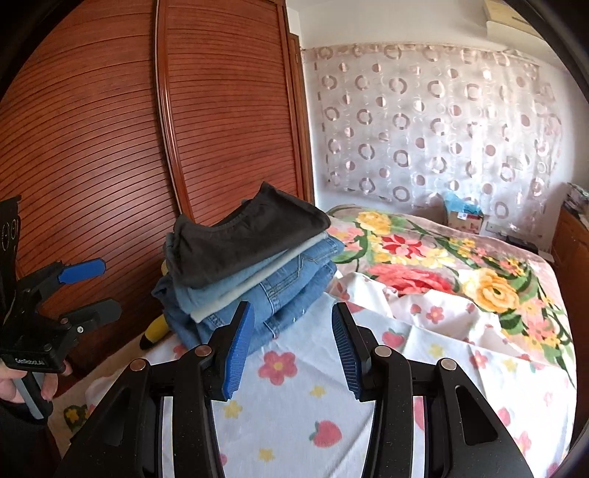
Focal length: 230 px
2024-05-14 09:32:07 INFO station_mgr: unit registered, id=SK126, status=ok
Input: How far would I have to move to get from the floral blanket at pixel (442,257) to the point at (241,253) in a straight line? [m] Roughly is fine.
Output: Around 0.92m, point to point.
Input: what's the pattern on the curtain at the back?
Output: The curtain is sheer and pale with rows of rings and round dots.
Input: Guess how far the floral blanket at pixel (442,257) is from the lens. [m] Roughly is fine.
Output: It's about 0.85m away.
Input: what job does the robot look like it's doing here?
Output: It looks like it's handling or stacking folded clothes on a bed.
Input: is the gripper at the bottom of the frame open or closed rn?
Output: It's open, with a wide gap between the two fingers.
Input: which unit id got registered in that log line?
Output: The registered unit id is SK126.
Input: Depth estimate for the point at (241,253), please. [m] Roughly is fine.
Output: 0.29m from the camera.
